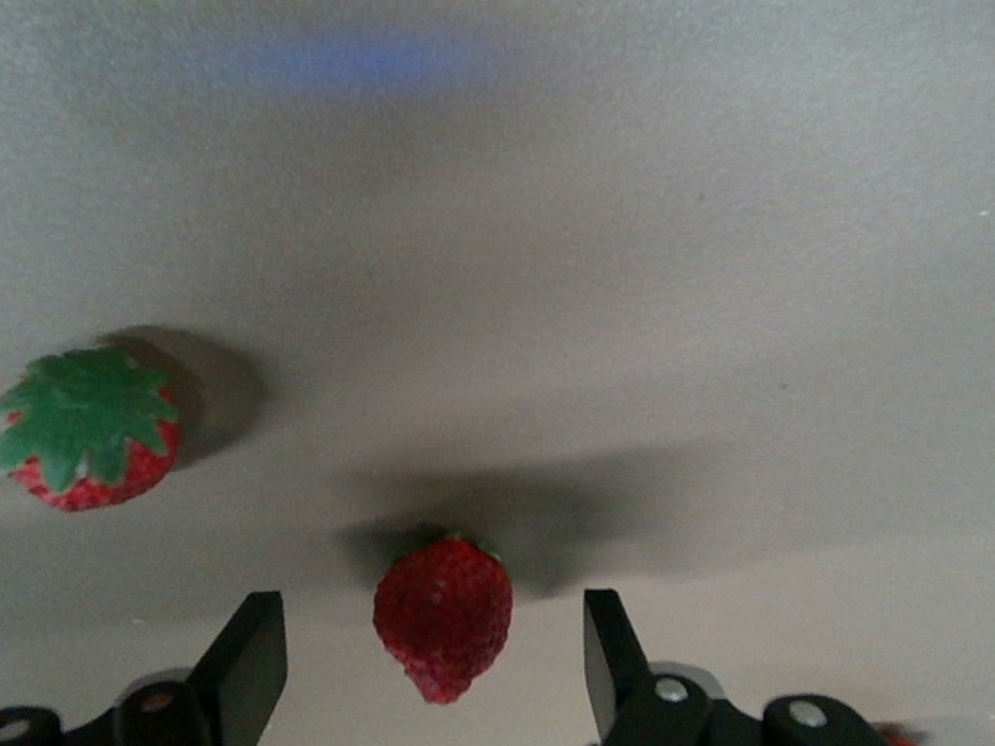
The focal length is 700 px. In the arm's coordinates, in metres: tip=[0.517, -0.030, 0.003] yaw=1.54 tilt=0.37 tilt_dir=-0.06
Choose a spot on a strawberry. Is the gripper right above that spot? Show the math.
Strawberry: pixel (441, 617)
Spot straight below the gripper: (434, 617)
Offset right in the picture ≈ 0.003 m
Offset up in the picture ≈ 0.012 m
Picture right, in the arm's axes = (cos(yaw), sin(yaw)) = (cos(1.54), sin(1.54)) = (0.031, 1.000)
Picture up, in the arm's axes = (-sin(yaw), cos(yaw)) = (-1.000, 0.031)
Move = offset right * picture right + offset up * picture up = 0.003 * (0.031, 1.000) + 0.012 * (-1.000, 0.031) = (-0.012, 0.003) m
Goal = tip + move = (0.517, -0.030) + (-0.012, 0.003) = (0.505, -0.027) m
Length of the move = sqrt((-0.012)^2 + 0.003^2) = 0.012 m
Lined up (within 0.02 m)? 0.012 < 0.02, so yes
